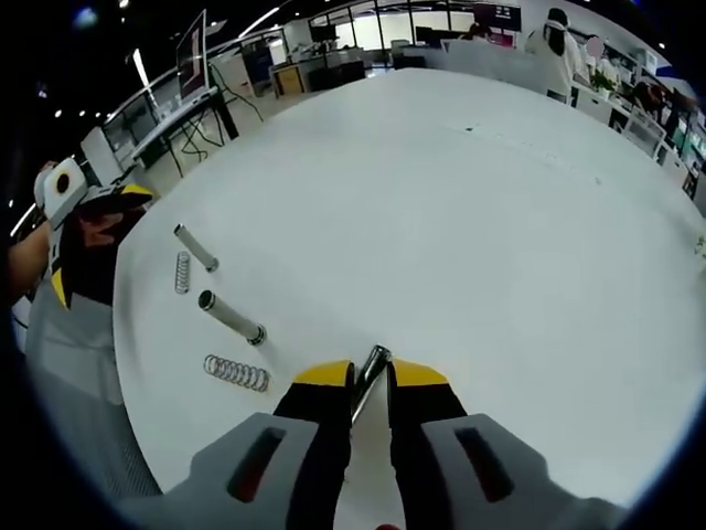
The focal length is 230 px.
Of pixel (222, 264) and pixel (317, 89), the camera is farther from pixel (317, 89).
In this image, the depth of pixel (338, 373) is roughly 9.3 centimeters.
Pixel (427, 156) and pixel (317, 89) sit about 493.3 centimeters from each other.
The camera sees pixel (421, 97) at a depth of 41.8 centimeters.
From the camera's viewpoint, the farther of pixel (427, 156) and pixel (397, 232) is pixel (427, 156).
